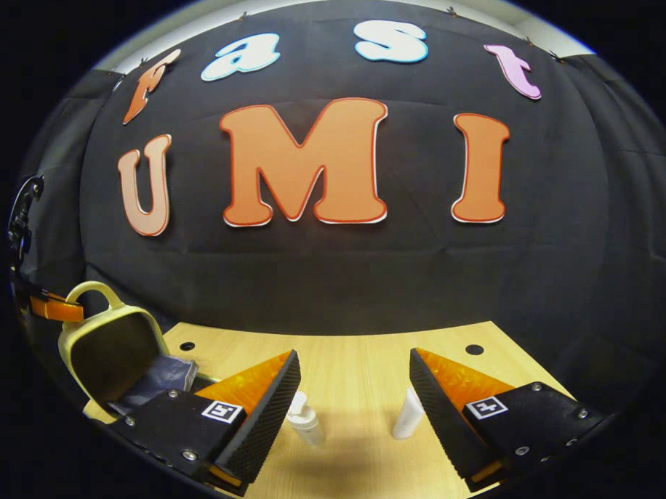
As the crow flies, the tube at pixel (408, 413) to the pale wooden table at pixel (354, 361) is 30.6 cm.
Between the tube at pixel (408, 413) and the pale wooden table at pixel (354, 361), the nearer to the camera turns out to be the tube.
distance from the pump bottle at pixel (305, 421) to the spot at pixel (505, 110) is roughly 83.0 cm
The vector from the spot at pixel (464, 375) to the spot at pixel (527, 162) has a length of 63.5 cm.
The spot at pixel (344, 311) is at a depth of 60.7 cm.
